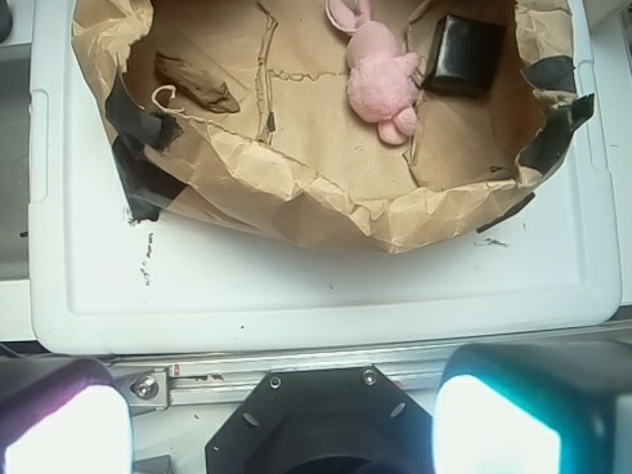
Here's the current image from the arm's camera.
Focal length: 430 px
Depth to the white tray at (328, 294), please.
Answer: approx. 29.1 cm
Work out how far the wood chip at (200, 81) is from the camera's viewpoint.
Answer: approx. 27.2 cm
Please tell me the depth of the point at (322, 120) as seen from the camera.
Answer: approx. 29.9 cm
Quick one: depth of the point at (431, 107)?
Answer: approx. 30.3 cm
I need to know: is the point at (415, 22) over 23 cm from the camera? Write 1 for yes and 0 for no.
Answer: 1
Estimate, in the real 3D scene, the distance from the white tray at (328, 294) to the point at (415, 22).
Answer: approx. 20.2 cm
